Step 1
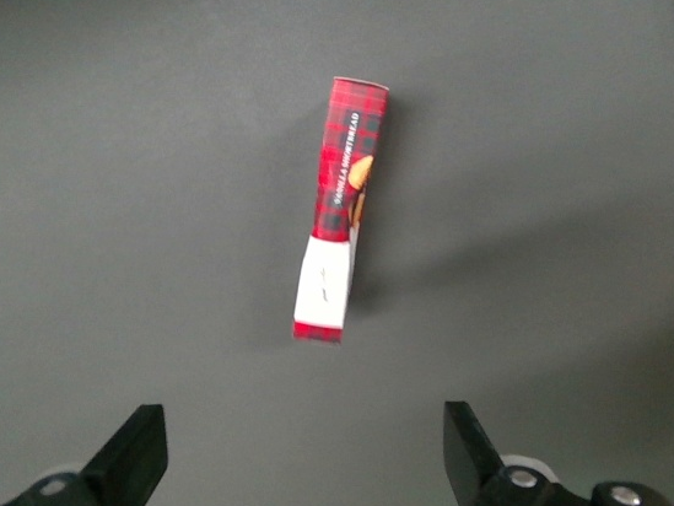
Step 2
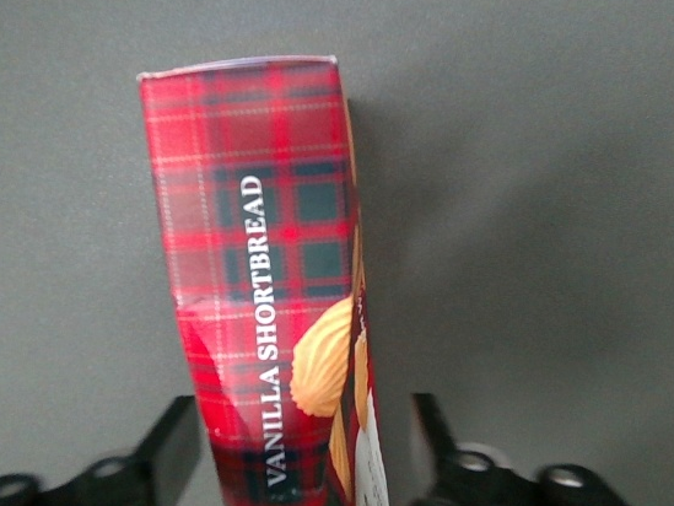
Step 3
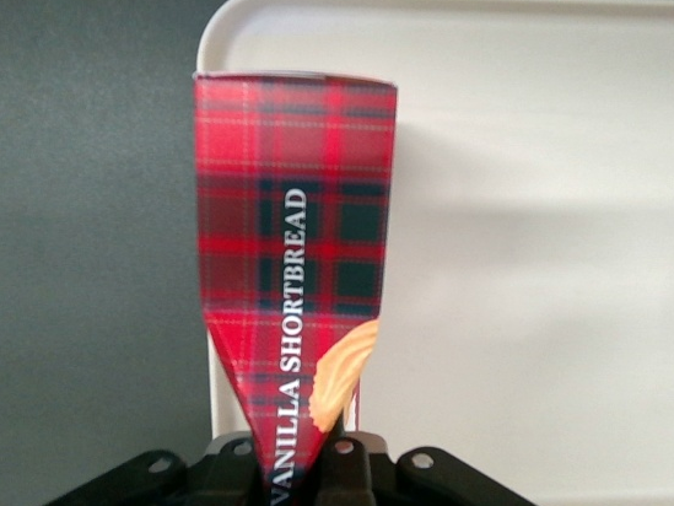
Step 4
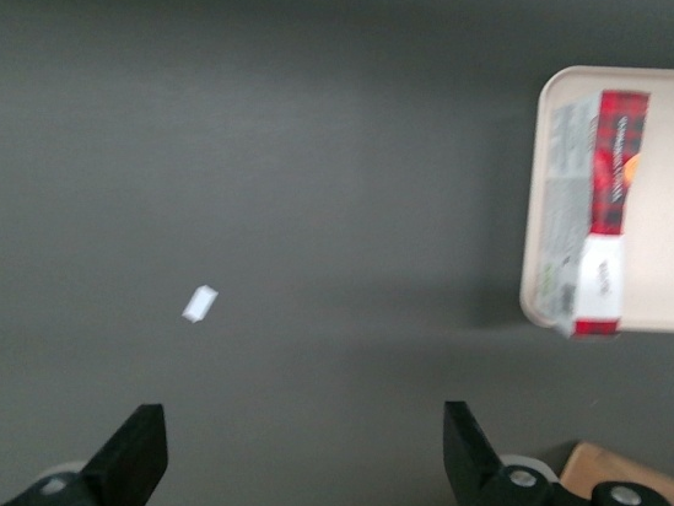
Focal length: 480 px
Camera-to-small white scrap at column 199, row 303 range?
approximately 50.4 centimetres
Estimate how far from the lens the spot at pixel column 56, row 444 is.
approximately 51.8 centimetres
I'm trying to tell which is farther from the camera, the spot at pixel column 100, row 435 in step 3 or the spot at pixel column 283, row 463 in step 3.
the spot at pixel column 100, row 435 in step 3
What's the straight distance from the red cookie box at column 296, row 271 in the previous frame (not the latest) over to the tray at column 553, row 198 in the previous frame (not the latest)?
approximately 18.0 centimetres
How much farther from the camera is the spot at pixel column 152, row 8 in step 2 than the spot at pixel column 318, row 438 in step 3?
7.1 centimetres
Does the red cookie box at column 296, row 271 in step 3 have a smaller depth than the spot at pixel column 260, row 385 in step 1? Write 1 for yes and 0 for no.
1
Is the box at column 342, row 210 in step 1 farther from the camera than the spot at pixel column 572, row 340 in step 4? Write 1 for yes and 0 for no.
0
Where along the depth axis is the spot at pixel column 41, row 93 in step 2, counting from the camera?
approximately 18.3 centimetres
